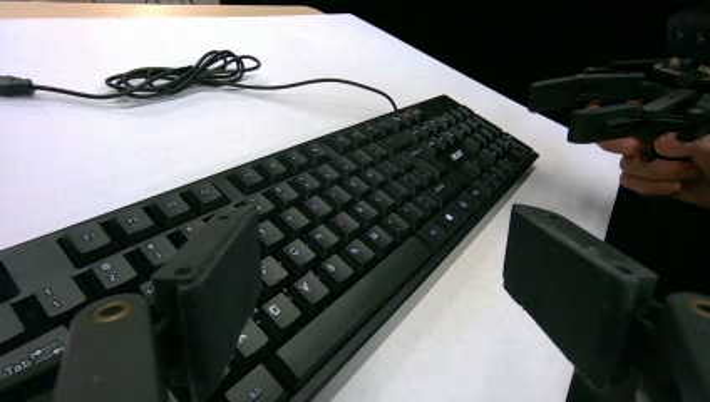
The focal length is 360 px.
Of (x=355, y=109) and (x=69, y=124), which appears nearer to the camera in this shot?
(x=69, y=124)

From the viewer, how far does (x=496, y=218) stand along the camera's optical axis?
0.301m

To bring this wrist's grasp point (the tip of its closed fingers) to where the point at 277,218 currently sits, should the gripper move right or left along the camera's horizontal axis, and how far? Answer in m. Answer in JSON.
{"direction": "left", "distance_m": 0.053}

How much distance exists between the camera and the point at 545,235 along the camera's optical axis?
84mm

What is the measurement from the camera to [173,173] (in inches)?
9.23

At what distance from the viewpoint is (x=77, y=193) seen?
0.201 meters

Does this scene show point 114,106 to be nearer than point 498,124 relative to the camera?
Yes

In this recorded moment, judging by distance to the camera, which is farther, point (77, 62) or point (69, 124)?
point (77, 62)

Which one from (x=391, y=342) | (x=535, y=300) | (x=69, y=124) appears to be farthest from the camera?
(x=69, y=124)

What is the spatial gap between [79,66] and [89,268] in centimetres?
23.0

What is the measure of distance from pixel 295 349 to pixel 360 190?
0.116 m

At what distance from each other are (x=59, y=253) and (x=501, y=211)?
0.296 meters

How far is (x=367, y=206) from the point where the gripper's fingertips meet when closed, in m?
0.117

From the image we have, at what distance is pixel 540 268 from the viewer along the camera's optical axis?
0.086 m

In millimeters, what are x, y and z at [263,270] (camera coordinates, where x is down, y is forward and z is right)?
(33, 174, -44)

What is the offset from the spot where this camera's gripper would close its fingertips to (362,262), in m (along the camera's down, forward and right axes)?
(0.025, 0.083, -0.006)

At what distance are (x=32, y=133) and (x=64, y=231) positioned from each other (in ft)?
0.366

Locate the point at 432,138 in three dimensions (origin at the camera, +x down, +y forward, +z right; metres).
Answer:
(-0.057, 0.330, 0.070)

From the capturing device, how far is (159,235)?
0.172 m

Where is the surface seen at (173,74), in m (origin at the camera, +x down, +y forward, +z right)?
(-0.106, 0.301, -0.151)

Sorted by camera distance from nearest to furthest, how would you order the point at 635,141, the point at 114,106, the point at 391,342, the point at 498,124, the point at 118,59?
the point at 391,342, the point at 114,106, the point at 635,141, the point at 118,59, the point at 498,124

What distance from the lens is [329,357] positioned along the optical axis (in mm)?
157

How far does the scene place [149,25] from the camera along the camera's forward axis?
0.381 m

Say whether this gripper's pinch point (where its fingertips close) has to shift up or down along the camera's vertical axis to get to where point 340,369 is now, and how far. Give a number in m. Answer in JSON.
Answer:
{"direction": "down", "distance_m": 0.066}

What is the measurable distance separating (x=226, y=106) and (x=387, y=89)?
198 mm

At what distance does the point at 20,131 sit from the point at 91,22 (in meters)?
0.190

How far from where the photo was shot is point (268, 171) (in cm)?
22.6
